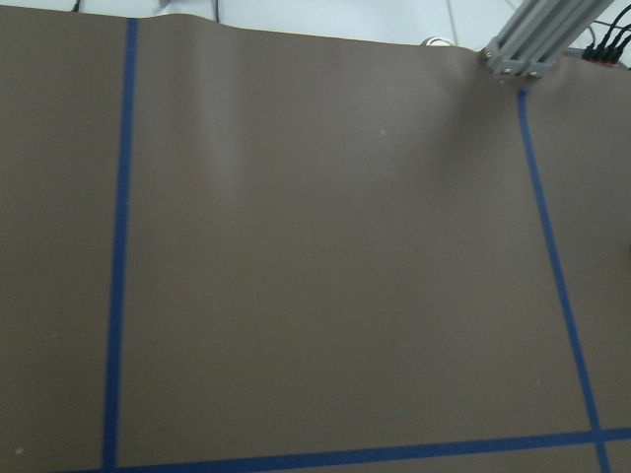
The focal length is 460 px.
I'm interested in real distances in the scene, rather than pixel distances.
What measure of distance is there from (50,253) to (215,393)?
169 millimetres

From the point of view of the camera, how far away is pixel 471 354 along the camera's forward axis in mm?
398

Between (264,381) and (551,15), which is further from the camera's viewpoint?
(551,15)

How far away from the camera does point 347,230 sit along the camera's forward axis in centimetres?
41.2

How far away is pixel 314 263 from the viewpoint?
39.6 centimetres

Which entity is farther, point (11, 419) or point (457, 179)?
point (457, 179)

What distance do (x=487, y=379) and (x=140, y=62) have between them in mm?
422

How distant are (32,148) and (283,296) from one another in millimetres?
243

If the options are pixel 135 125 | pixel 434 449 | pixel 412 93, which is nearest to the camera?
pixel 434 449

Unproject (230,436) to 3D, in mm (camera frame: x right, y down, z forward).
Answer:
(-64, 148, 342)

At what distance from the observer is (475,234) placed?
17.16 inches

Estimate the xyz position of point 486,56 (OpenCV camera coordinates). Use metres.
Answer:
(0.184, -0.196, 0.492)

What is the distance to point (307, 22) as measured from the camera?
605 mm

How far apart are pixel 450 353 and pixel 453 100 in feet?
0.853

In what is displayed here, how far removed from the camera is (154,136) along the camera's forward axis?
404mm

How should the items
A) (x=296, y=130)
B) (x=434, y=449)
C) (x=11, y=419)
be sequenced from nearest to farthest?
(x=11, y=419), (x=434, y=449), (x=296, y=130)

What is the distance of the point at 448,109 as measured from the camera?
475 millimetres

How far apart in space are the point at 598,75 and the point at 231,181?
1.473 ft

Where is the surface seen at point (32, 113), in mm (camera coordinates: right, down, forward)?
(-242, -106, 389)

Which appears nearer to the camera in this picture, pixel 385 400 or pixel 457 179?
pixel 385 400

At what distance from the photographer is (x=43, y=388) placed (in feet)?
1.077

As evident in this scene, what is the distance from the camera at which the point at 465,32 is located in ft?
2.136

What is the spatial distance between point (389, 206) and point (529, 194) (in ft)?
0.497
